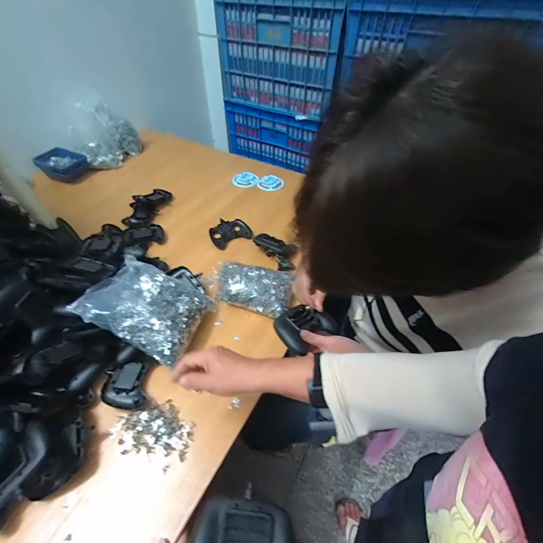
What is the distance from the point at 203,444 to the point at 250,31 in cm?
134.6

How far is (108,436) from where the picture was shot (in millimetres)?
491

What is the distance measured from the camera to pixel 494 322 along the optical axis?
1.151 feet

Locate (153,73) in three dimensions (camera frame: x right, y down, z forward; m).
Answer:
(-0.607, -1.020, 1.409)

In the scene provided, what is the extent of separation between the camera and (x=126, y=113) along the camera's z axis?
1.506 metres

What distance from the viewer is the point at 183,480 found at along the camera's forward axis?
1.475 ft

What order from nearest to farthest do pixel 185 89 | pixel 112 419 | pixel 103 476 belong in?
pixel 103 476
pixel 112 419
pixel 185 89

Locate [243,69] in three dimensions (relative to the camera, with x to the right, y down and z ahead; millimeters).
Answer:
(-122, -875, 1186)

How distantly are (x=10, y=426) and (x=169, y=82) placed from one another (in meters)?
1.617

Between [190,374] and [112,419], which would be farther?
[112,419]

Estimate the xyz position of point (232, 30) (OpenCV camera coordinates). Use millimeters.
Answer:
(-153, -953, 1080)

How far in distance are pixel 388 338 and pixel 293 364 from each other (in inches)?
9.67

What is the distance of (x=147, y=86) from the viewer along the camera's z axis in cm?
145.0

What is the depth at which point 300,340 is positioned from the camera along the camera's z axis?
19.57 inches

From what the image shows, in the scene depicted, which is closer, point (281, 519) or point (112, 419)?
point (281, 519)

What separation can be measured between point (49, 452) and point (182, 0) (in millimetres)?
1704

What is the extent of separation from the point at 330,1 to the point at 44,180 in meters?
1.135

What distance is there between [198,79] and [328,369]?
1.698m

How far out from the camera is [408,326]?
0.466 meters

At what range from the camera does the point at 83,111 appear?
105.4 centimetres

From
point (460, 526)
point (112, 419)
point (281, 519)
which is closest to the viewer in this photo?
point (460, 526)

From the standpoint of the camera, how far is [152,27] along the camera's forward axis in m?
1.257

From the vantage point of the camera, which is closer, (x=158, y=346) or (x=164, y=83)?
(x=158, y=346)
